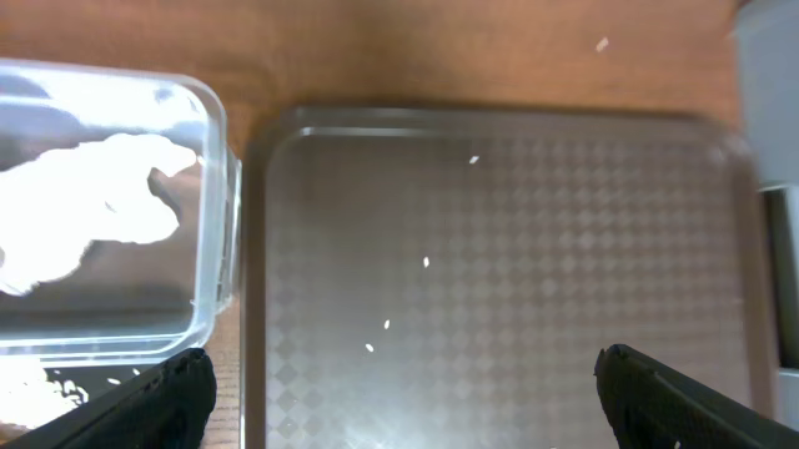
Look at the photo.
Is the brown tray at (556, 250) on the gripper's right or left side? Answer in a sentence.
Relative to the gripper, the brown tray is on the right.
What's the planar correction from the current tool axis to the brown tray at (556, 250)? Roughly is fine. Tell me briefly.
Move the gripper 12 cm right and 8 cm down.
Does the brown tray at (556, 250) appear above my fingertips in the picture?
Yes.
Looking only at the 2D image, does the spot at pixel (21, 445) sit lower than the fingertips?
Yes.
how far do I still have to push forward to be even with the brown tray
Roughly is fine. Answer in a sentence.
Ignoring sideways offset, the brown tray is ahead of the fingertips along the approach axis by 21 cm.
